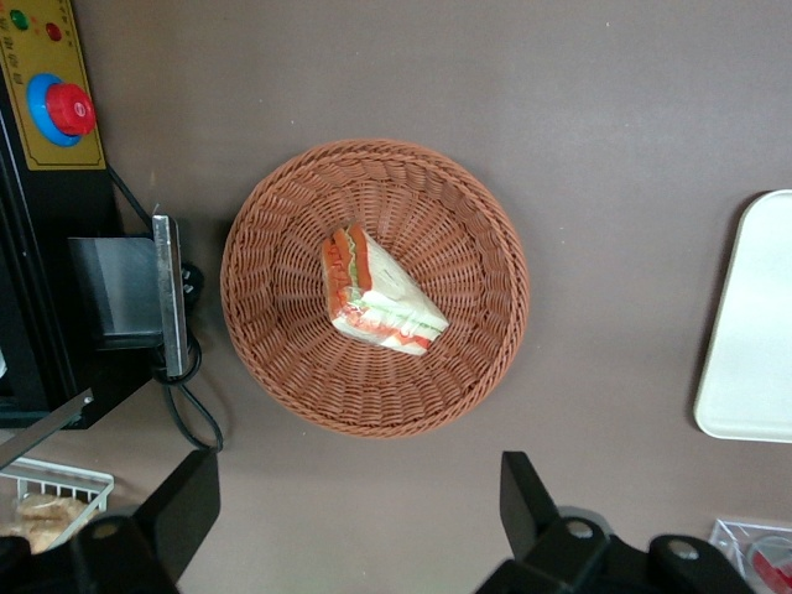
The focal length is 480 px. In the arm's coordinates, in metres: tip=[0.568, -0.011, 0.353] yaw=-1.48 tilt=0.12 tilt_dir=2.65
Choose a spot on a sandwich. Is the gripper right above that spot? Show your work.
Sandwich: at (376, 293)
Where the gripper would land: (404, 278)
Error right in the picture ≈ -0.019 m
Error up in the picture ≈ 0.002 m
Picture right, in the arm's axes = (cos(yaw), sin(yaw)) = (cos(-1.48), sin(-1.48)) = (0.091, -0.996)
Picture up, in the arm's axes = (-sin(yaw), cos(yaw)) = (0.996, 0.091)
Move = error right · picture right + error up · picture up = -0.019 · (0.091, -0.996) + 0.002 · (0.996, 0.091) = (0.000, 0.019) m
New position = tip + move = (0.568, -0.011) + (0.000, 0.019) = (0.568, 0.008) m
Length of the move = √(0.000² + 0.019²) = 0.019 m
Lined up (within 0.02 m)? 0.019 < 0.02, so yes
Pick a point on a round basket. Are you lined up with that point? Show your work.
Round basket: at (266, 212)
Where the gripper would land: (404, 278)
Error right in the picture ≈ -0.131 m
Error up in the picture ≈ 0.058 m
Picture right, in the arm's axes = (cos(yaw), sin(yaw)) = (cos(-1.48), sin(-1.48)) = (0.091, -0.996)
Picture up, in the arm's axes = (-sin(yaw), cos(yaw)) = (0.996, 0.091)
Move = error right · picture right + error up · picture up = -0.131 · (0.091, -0.996) + 0.058 · (0.996, 0.091) = (0.046, 0.136) m
New position = tip + move = (0.568, -0.011) + (0.046, 0.136) = (0.614, 0.125) m
Length of the move = √(0.046² + 0.136²) = 0.144 m
Lined up (within 0.02 m)? 0.144 ≥ 0.02, so no
